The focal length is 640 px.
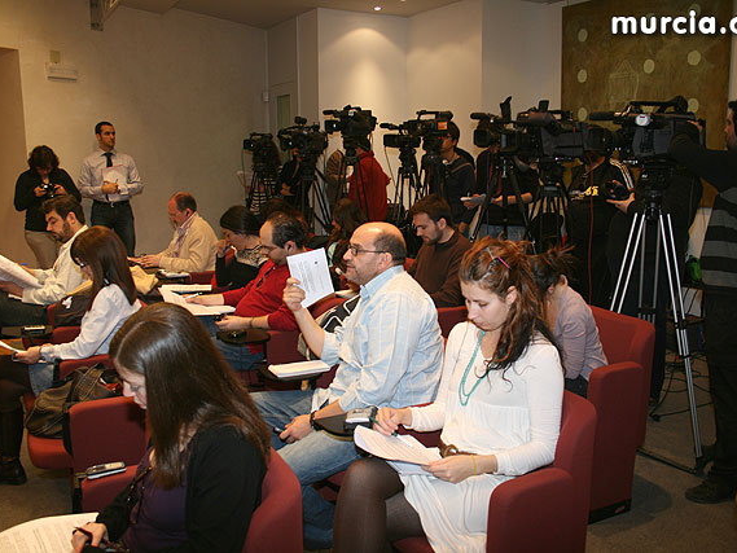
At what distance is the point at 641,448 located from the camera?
10.8 feet

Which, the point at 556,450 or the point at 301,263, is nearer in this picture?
the point at 556,450

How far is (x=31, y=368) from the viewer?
294 cm

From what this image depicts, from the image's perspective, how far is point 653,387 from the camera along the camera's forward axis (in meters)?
3.84

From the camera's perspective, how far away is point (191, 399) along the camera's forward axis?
146 cm

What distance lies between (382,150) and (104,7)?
11.2 feet

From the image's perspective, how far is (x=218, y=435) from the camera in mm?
1414

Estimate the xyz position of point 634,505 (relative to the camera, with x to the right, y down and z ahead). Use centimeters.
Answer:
(116, 100, 278)

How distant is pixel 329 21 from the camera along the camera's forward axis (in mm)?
7492

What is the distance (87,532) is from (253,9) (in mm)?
7247

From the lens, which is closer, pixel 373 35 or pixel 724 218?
pixel 724 218

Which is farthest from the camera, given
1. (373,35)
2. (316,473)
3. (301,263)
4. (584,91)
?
(373,35)

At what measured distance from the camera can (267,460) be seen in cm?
151

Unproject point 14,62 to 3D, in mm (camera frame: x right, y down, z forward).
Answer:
(-3588, -2171, 6628)

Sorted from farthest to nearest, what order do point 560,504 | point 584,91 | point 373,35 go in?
point 373,35
point 584,91
point 560,504

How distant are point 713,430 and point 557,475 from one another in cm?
239

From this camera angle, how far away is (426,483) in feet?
6.06

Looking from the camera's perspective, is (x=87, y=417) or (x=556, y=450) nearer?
(x=556, y=450)

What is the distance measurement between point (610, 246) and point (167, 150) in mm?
5761

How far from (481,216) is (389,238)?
2.09 meters

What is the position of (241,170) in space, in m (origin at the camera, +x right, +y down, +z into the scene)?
(-1.70, -1.43, 8.67)

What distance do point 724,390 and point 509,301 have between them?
1.56m

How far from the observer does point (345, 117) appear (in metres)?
5.36
